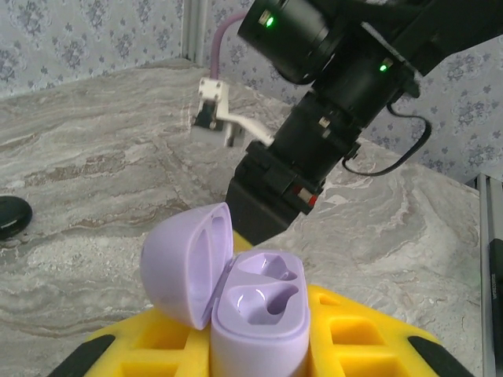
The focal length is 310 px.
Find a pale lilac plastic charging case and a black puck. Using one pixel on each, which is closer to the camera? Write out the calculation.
Pale lilac plastic charging case: at (252, 294), depth ≈ 7.2 cm
Black puck: at (16, 212), depth ≈ 30.0 cm
Depths: 7.2 < 30.0
Closer to the camera: pale lilac plastic charging case
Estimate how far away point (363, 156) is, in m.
0.56
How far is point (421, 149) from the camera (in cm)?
64.5
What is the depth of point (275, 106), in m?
0.65
